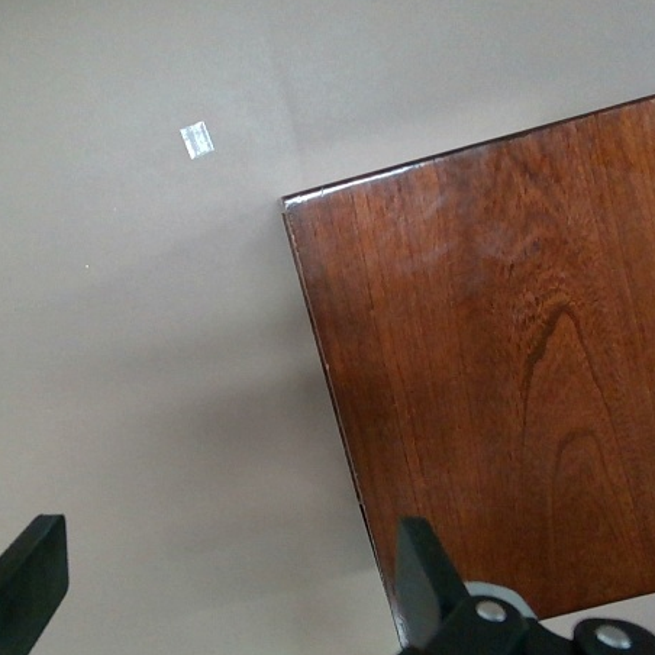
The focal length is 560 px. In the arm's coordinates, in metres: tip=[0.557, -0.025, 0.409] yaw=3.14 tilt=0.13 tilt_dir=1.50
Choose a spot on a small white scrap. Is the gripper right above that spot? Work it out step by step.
Small white scrap: at (197, 141)
Where the gripper would land: (261, 291)
Gap right in the image ≈ -0.056 m
Gap up in the image ≈ 0.145 m
Image right, in the arm's axes = (cos(yaw), sin(yaw)) = (cos(3.14), sin(3.14)) = (-1.000, 0.002)
Image up, in the arm's axes = (-sin(yaw), cos(yaw)) = (-0.002, -1.000)
Move = gap right · image right + gap up · image up = -0.056 · (-1.000, 0.002) + 0.145 · (-0.002, -1.000) = (0.056, -0.145) m
Goal = tip + move = (0.557, -0.025) + (0.056, -0.145) = (0.613, -0.170) m
Distance to move = √(0.056² + (-0.145)²) = 0.155 m
Lined up (within 0.02 m)? 0.155 ≥ 0.02, so no
